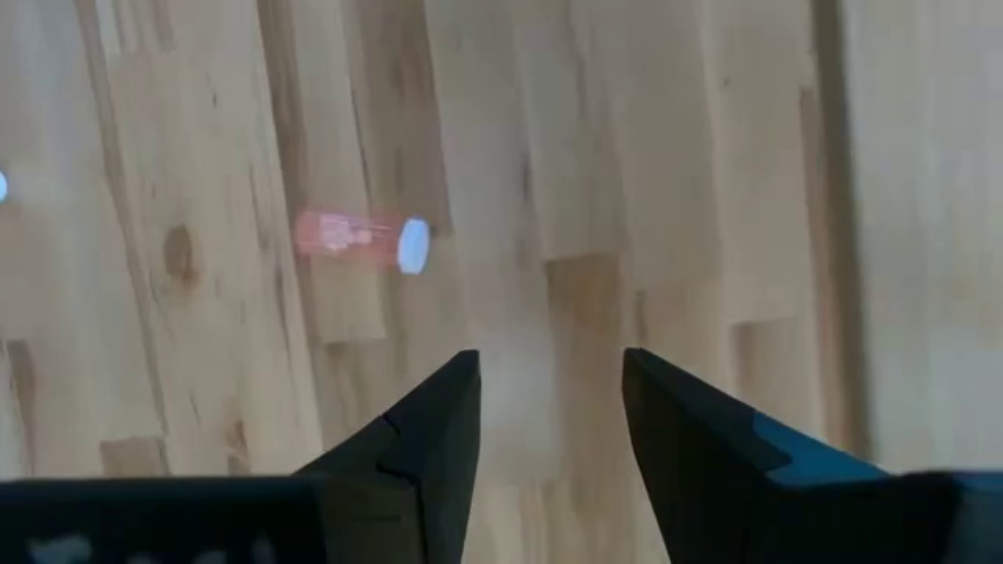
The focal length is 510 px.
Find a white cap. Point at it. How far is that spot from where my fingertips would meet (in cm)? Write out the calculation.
Where the fingertips would meet: at (560, 368), depth ≈ 10.9 cm
White cap: at (416, 234), depth ≈ 25.2 cm
Ahead = object depth - fingertip depth = 25.2 - 10.9 = 14.3 cm
Right of the fingertips ≈ -5.8 cm
Down from the fingertips ≈ -4.2 cm
Distance = sqrt(ahead^2 + right^2 + down^2) = sqrt(14.3^2 + (-5.8)^2 + (-4.2)^2) = 16.0 cm
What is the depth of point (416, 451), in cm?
6.3
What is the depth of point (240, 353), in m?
0.280
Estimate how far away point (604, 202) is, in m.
0.262
